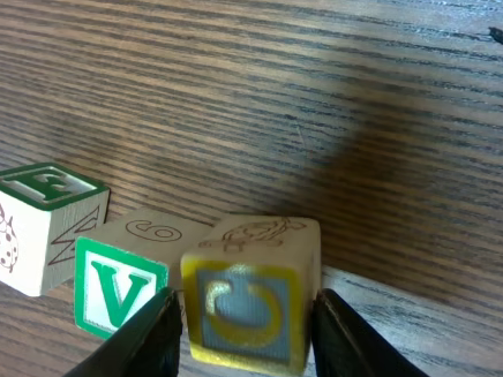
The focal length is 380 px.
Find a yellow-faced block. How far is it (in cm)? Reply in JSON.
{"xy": [252, 266], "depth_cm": 8.4}
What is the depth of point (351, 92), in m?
0.101
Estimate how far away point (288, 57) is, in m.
0.105
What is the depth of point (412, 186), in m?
0.100
